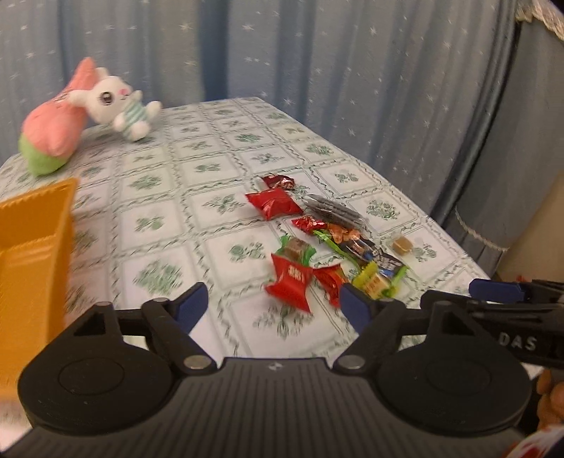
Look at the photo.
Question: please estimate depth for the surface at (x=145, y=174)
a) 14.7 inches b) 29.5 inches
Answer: a

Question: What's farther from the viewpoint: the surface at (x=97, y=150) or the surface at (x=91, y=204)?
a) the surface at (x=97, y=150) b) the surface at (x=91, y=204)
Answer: a

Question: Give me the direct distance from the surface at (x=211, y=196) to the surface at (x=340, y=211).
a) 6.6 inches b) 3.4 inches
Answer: a

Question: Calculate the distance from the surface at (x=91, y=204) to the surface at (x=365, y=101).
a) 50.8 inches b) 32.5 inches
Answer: b

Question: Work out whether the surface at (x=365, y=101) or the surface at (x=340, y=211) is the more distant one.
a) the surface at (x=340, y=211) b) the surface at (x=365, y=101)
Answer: b

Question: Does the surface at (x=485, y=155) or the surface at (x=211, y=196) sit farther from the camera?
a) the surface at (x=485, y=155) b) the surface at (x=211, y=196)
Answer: a

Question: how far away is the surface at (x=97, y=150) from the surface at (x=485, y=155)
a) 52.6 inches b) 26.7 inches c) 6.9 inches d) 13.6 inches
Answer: a

